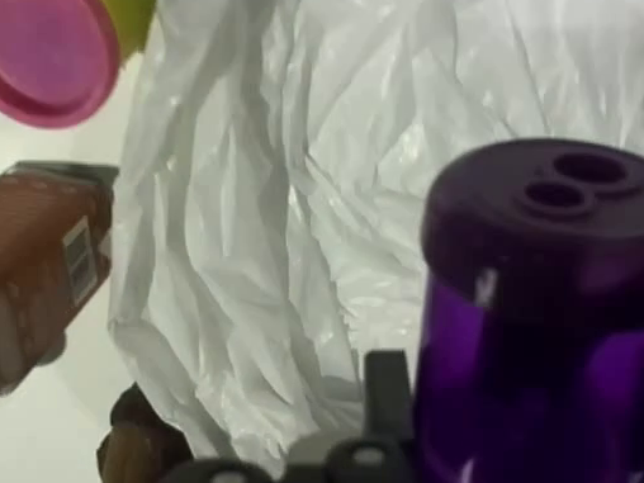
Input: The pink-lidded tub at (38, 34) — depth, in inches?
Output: Somewhere near 10.6 inches.
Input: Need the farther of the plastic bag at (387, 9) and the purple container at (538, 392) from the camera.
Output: The plastic bag is deeper.
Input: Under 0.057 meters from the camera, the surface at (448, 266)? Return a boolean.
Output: False
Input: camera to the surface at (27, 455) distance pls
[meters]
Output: Roughly 0.467 meters from the viewpoint.
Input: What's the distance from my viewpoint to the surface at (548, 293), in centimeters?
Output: 12.8 centimeters or so.
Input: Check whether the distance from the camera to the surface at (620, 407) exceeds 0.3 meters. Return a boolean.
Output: False
